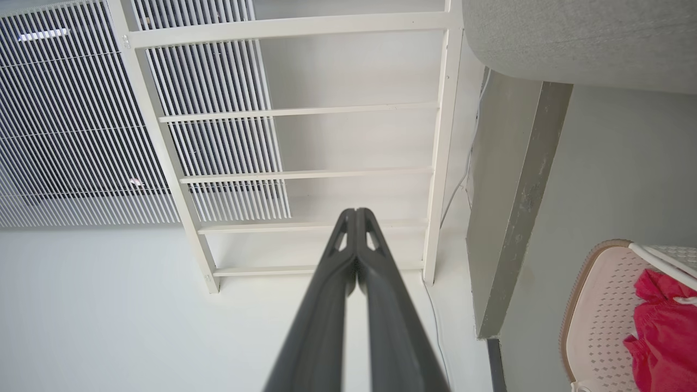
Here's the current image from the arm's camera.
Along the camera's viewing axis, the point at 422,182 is 42.5 inches out.
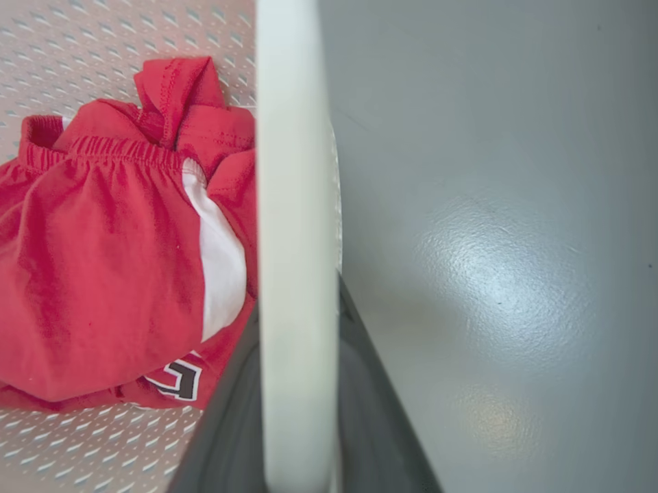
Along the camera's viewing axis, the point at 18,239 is 4.8 inches out.
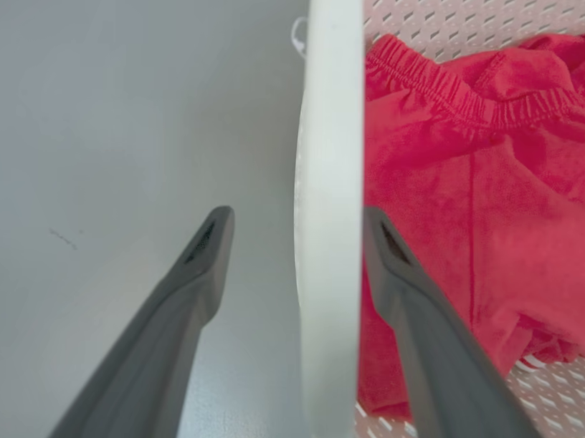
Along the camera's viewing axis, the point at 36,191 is 8.0 inches out.
